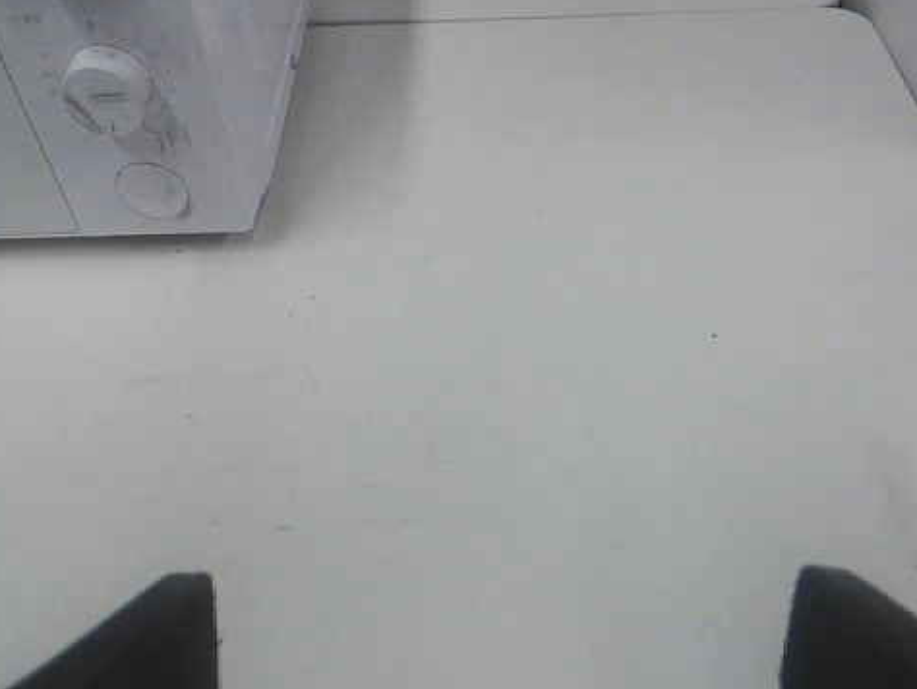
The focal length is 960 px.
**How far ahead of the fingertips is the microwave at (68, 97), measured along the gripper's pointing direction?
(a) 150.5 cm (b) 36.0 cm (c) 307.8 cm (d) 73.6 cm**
(b)

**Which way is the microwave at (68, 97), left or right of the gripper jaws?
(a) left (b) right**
(a)

